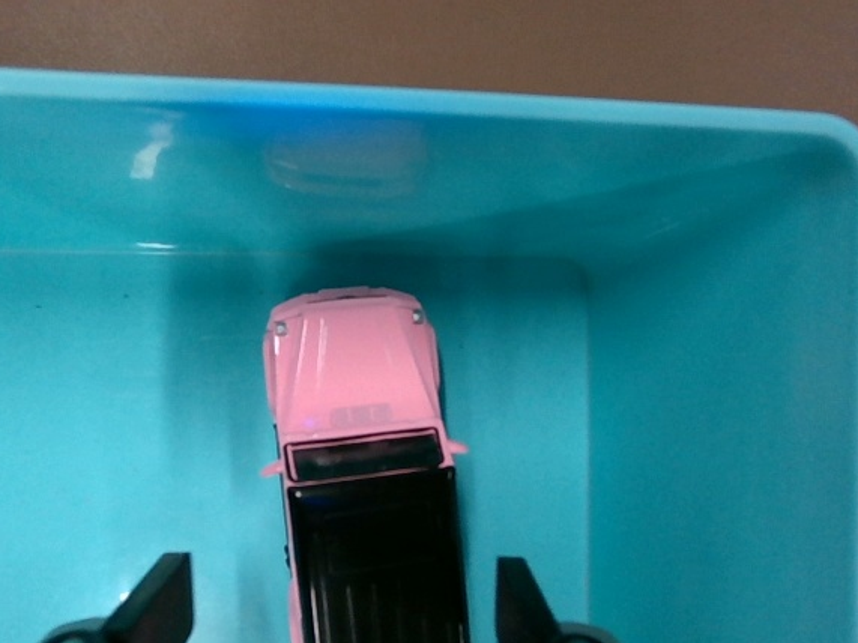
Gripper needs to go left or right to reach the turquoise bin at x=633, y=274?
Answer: right
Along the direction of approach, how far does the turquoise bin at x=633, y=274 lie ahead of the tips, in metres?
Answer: 0.044
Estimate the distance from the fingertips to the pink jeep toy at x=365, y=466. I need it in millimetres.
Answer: 34
